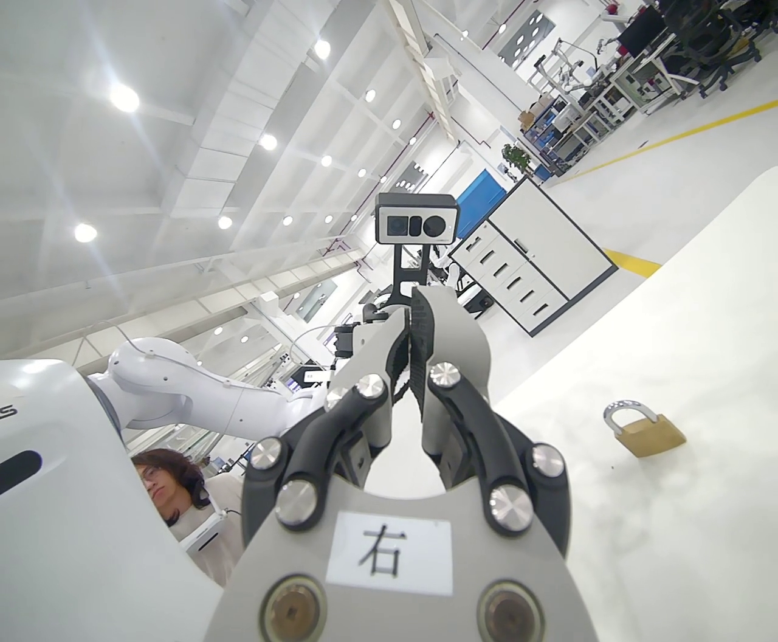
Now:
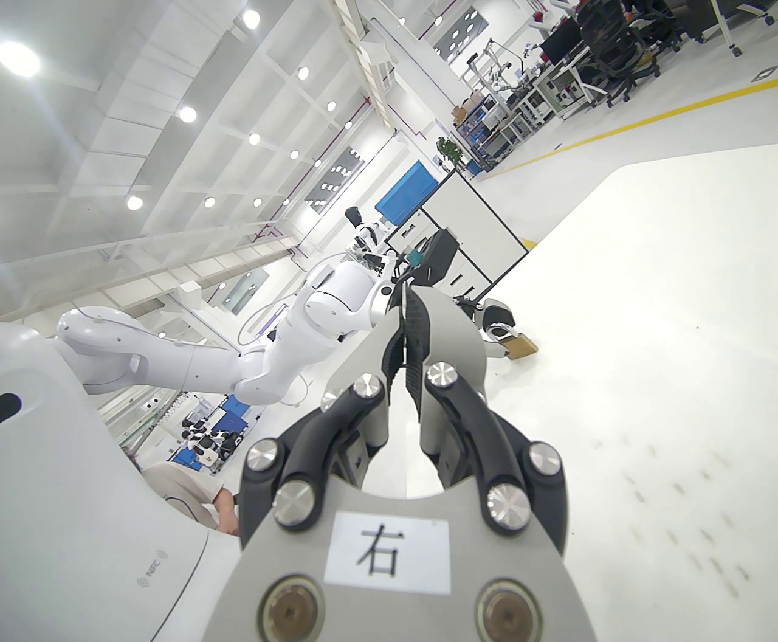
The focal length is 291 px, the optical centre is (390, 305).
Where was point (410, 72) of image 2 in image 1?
[474, 82]
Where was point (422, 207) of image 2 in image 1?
[488, 218]
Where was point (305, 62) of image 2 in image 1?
[372, 85]
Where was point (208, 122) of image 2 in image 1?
[287, 148]
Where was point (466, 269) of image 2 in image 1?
[538, 284]
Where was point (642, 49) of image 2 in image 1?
[736, 33]
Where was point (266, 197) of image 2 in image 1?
[336, 214]
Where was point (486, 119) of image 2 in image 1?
[556, 121]
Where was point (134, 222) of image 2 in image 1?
[224, 239]
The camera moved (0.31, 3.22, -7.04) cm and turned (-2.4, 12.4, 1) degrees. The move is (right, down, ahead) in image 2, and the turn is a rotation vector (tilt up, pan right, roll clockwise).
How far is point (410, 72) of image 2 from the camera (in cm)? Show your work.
Same point in image 1: (474, 82)
Lens distortion: too large to triangulate
Estimated depth ≈ 486.3 cm
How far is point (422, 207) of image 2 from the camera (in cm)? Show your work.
Same point in image 1: (488, 218)
Lens distortion: small
With the camera's turn undone = (488, 218) rotated by (2.4, -12.4, -1) degrees = (421, 208)
Shift in x = 421 − 422 = -1 px, too small to triangulate
Estimated depth ≈ 230.6 cm
